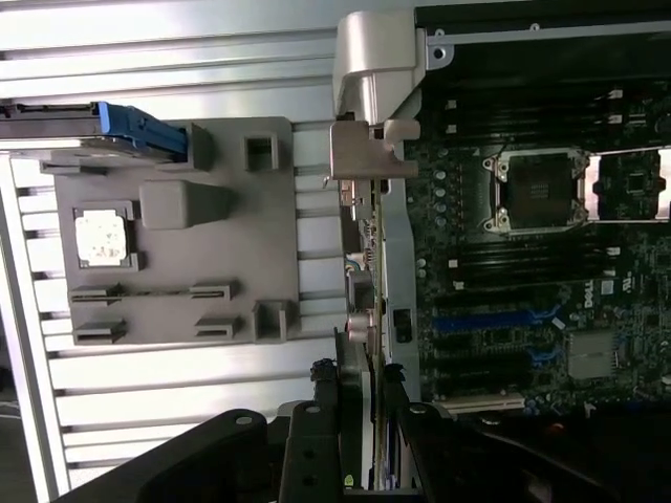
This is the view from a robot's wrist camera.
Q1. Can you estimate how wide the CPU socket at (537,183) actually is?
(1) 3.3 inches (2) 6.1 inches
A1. 1

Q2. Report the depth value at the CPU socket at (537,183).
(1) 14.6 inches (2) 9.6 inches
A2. 1

